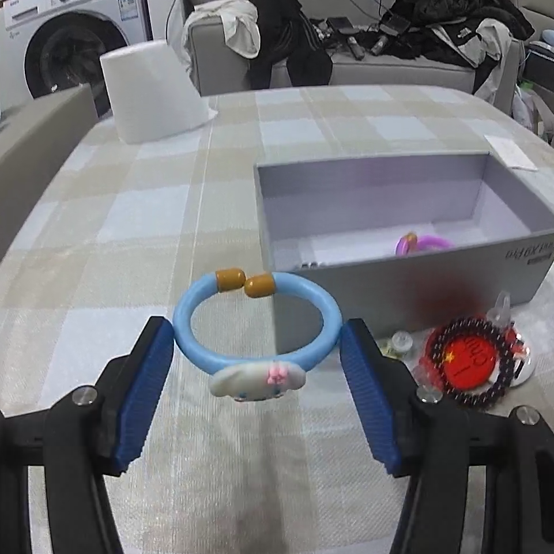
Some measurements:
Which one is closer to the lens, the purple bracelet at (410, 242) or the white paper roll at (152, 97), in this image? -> The purple bracelet
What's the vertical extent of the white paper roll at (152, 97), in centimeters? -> About 11.2 cm
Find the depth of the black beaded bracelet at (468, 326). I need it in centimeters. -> About 16.5 cm
